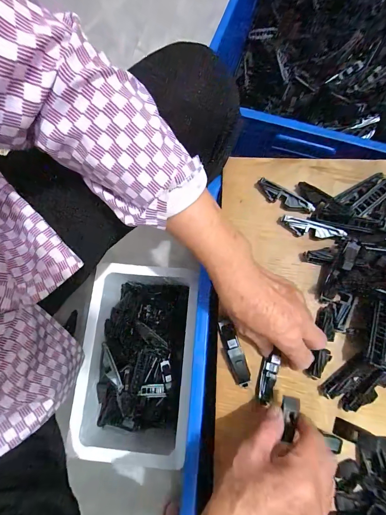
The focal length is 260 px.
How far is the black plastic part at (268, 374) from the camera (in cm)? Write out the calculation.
Endpoints: (274, 349), (261, 405)
Physical size ≈ 6.6 cm
Size in pixels = √((274 - 261)² + (405 - 349)²) = 57 px
Distance = focal length · physical size / size in pixels = 260 · 6.6 / 57 = 30.1 cm
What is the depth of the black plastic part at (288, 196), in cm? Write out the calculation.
Endpoints: (256, 183), (313, 212)
Physical size ≈ 8.6 cm
Size in pixels = √((313 - 256)² + (212 - 183)²) = 64 px
Distance = focal length · physical size / size in pixels = 260 · 8.6 / 64 = 34.9 cm
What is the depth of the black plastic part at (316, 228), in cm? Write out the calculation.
Endpoints: (278, 222), (346, 237)
Physical size ≈ 9.1 cm
Size in pixels = √((346 - 278)² + (237 - 222)²) = 70 px
Distance = focal length · physical size / size in pixels = 260 · 9.1 / 70 = 33.8 cm
